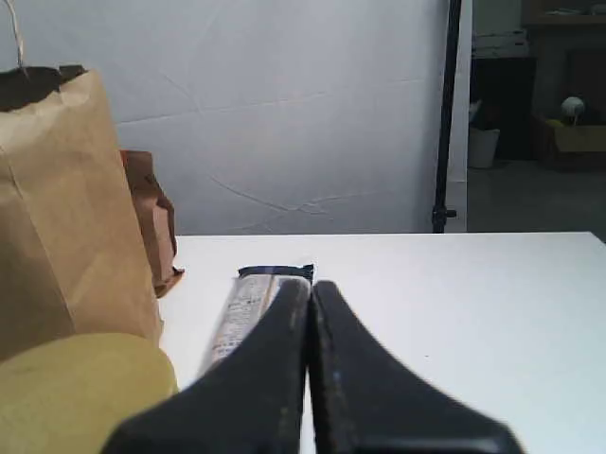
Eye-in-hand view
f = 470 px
Taking 10 inches as the threshold, is the spot at pixel 346,276 beyond it from the camera?
Yes.
Which one is closer to the lens, the spot at pixel 206,190 or the spot at pixel 87,321, in this image?
The spot at pixel 87,321.
what is distance between the spot at pixel 301,178 and the spot at pixel 543,221
83 inches.
Need depth of the spot at pixel 235,35 from the camera.
35 inches.
